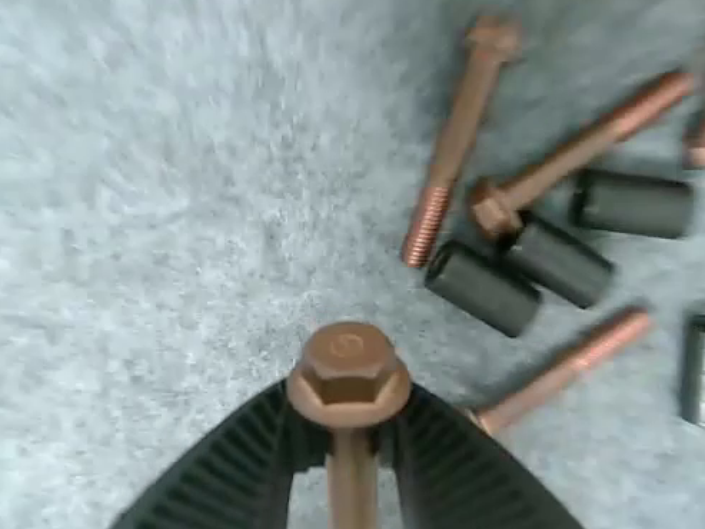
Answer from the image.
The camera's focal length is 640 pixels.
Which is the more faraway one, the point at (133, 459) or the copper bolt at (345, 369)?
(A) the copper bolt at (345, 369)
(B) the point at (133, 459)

B

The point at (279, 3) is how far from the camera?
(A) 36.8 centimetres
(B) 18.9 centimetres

B

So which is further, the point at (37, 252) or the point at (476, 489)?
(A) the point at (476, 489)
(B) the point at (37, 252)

B

